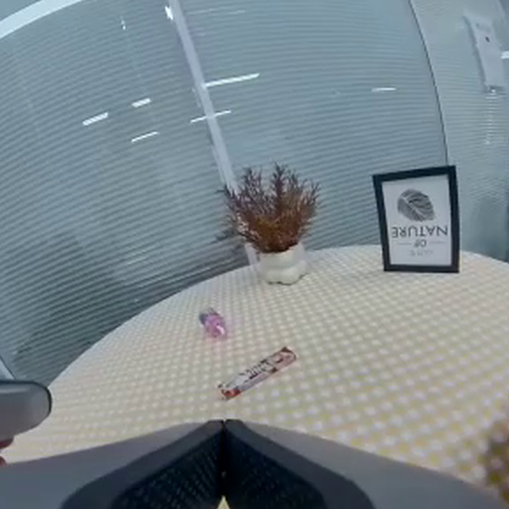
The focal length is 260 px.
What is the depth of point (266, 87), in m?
0.761
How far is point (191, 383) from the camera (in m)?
0.395
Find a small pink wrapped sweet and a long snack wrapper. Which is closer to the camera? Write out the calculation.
Small pink wrapped sweet: at (213, 319), depth ≈ 49.0 cm
Long snack wrapper: at (258, 368), depth ≈ 36.4 cm
Compare the depths: 36.4 < 49.0
Closer: long snack wrapper
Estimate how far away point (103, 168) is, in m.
0.748
